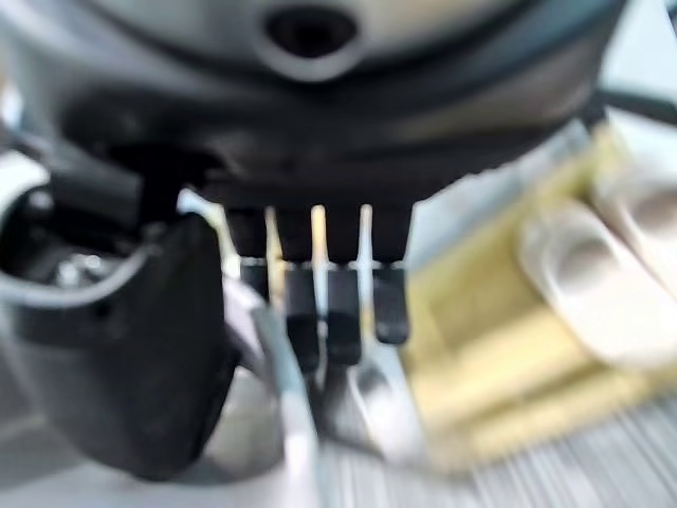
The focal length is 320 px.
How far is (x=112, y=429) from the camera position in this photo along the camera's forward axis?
6.6 centimetres

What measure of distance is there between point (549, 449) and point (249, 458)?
2.307 feet

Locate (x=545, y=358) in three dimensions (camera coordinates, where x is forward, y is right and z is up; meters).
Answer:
(0.410, 0.269, -0.120)

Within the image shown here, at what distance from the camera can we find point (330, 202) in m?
0.083

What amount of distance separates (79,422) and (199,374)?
24 millimetres

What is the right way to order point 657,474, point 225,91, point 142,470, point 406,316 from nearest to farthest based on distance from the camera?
point 225,91 < point 142,470 < point 406,316 < point 657,474

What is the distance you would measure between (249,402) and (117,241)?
59 mm

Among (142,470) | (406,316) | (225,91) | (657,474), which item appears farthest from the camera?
(657,474)

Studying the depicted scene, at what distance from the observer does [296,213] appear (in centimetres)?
10.8

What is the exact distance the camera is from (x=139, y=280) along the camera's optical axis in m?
0.057

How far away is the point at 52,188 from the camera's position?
60mm

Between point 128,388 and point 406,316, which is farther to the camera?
point 406,316

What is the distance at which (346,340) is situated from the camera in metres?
0.123

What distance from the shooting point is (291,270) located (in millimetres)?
132

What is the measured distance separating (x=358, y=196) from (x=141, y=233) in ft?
0.157

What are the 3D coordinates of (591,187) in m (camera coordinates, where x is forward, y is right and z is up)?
(0.430, 0.346, 0.105)

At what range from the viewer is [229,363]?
9.1 cm

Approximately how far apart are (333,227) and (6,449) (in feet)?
0.388

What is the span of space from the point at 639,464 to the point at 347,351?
0.637m

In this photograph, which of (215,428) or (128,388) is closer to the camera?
(128,388)

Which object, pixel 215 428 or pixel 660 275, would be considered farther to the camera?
pixel 660 275

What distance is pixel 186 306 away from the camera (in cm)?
7.0

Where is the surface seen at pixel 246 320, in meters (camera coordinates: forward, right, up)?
(0.097, -0.027, -0.017)
